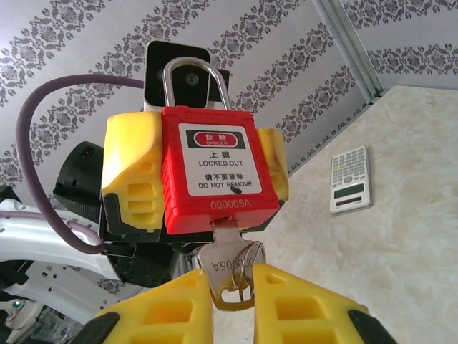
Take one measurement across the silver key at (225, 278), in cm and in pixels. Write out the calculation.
Actual size ~ 2.6 cm
Endpoints: (217, 308), (239, 231)
Apparent size = sqrt((239 - 217)**2 + (308 - 231)**2) = 80 px
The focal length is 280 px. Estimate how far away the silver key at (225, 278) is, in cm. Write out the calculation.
Distance = focal length * actual size / apparent size = 280 * 2.6 / 80 = 9.1 cm
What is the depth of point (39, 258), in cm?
32.3
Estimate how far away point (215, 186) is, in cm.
9.7
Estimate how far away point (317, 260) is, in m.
0.508
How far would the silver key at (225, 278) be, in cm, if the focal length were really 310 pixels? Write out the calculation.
Distance = focal length * actual size / apparent size = 310 * 2.6 / 80 = 10.1 cm
